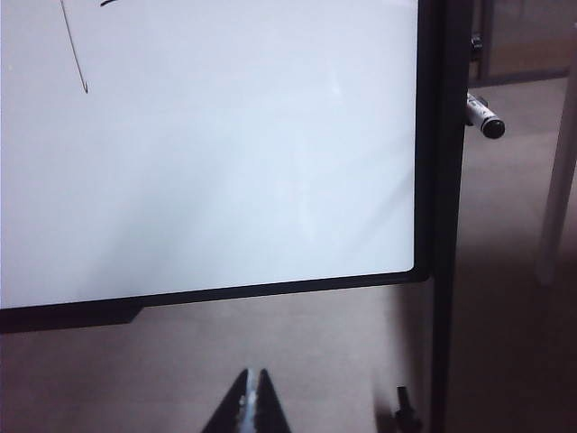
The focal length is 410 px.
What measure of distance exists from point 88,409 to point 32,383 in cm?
27.5

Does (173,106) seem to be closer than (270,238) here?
Yes

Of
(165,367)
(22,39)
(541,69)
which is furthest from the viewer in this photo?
(541,69)

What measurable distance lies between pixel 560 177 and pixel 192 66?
109.7 cm

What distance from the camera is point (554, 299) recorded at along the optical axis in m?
1.265

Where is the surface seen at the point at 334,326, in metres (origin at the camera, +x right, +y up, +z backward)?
(0.132, -0.363, -1.343)

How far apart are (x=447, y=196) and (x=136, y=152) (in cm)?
29.1

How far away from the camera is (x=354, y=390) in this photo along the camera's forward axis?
1.137m

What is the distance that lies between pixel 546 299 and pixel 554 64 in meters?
2.210

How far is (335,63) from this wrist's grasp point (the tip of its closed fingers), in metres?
0.292

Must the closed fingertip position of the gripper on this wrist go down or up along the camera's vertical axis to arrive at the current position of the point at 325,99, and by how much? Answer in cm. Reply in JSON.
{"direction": "up", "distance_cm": 13.6}

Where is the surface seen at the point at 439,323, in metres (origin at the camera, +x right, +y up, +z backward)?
(0.167, -0.124, -0.471)

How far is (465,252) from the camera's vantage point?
1.515 m

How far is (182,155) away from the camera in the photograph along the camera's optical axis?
38.0 cm

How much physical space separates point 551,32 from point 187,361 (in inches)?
115.77

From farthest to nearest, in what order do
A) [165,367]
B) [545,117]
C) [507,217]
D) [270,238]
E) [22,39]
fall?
[545,117], [507,217], [165,367], [270,238], [22,39]

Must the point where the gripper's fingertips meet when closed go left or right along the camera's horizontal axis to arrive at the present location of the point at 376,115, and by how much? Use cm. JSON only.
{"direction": "right", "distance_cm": 8.1}

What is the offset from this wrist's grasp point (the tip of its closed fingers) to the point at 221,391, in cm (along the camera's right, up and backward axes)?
(-20.3, -48.0, -111.0)

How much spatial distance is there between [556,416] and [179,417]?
0.967 metres

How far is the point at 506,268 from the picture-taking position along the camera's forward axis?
1.411 metres

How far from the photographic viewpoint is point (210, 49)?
13.03 inches

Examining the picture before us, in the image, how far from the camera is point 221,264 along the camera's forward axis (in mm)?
447

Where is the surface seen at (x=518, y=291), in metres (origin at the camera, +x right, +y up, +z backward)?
(0.718, -0.244, -1.315)

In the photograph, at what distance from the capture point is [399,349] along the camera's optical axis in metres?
1.224

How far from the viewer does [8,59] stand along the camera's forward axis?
338mm

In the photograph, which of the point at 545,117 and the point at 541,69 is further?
the point at 541,69

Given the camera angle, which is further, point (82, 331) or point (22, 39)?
point (82, 331)
